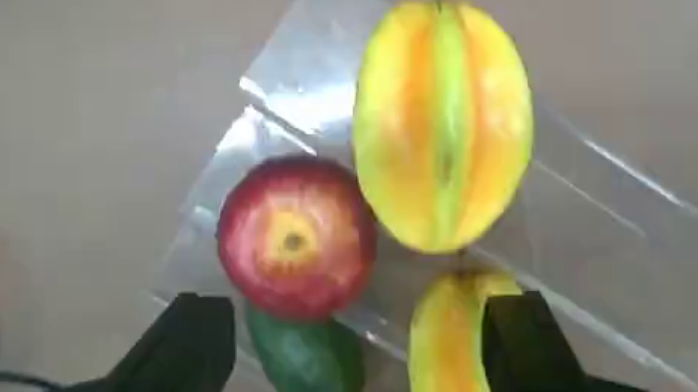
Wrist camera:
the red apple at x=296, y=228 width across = 0.073 metres
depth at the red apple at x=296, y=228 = 0.264 metres
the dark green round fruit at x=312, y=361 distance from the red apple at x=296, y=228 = 0.120 metres
